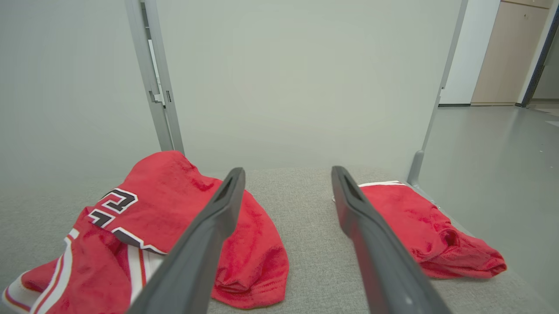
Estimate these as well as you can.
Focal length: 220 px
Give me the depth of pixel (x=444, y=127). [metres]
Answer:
2.478 m
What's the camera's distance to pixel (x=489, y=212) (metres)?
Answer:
1.166 m
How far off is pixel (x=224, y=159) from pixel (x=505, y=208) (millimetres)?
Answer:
1614 mm
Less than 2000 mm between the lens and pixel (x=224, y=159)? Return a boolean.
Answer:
True
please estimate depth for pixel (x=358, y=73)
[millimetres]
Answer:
731 mm
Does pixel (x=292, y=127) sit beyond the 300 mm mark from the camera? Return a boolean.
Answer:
True
